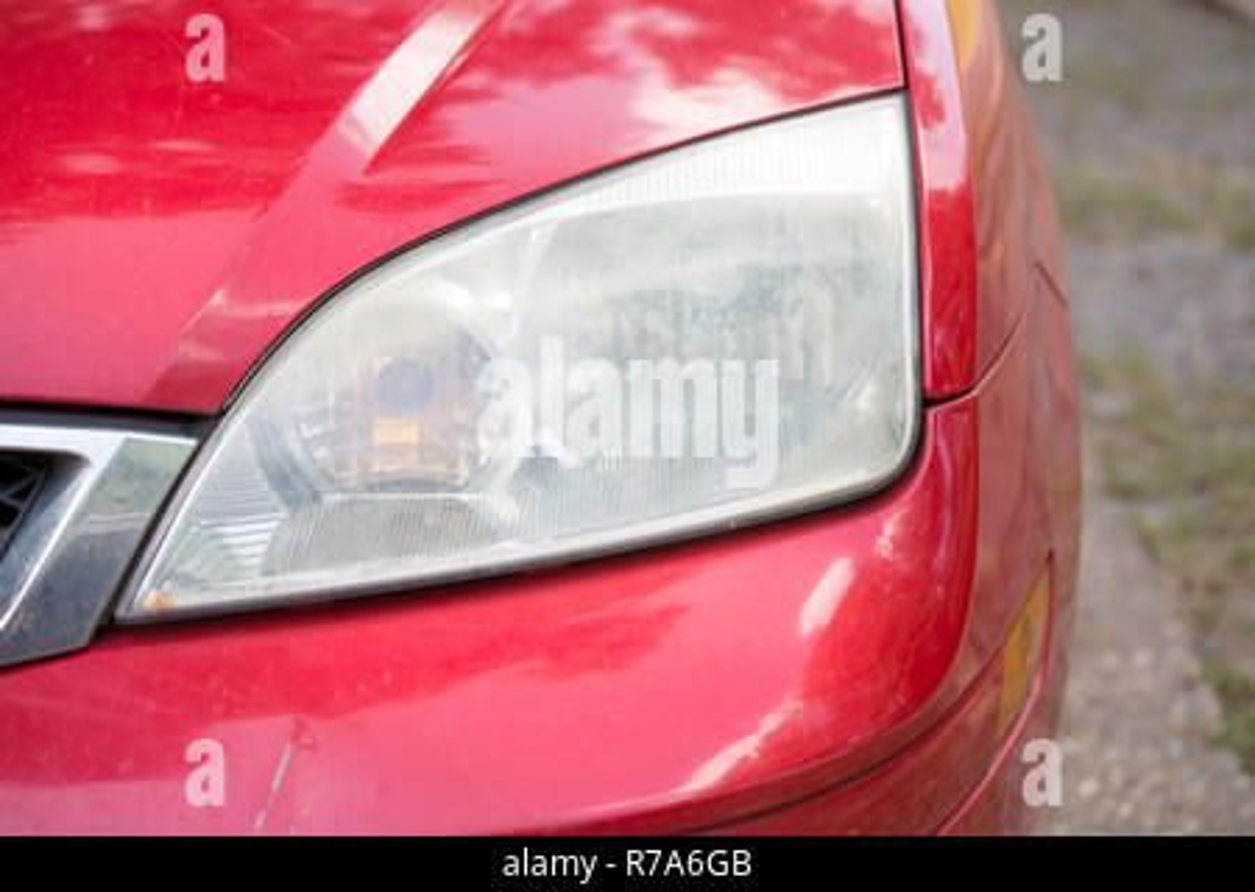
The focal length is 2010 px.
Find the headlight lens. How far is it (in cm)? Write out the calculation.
Position in the image: (578, 377)
Edge pixels: (121, 611), (913, 238)
Size in pixels = √((913 − 121)² + (611 − 238)²) = 875 px
Actual size ≈ 47.0 cm
Distance from the camera = focal length × actual size / size in pixels = 2010 × 47.0 / 875 = 108.0 cm
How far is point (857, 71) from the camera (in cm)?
111.1
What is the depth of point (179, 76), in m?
1.149
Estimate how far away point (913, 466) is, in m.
1.061
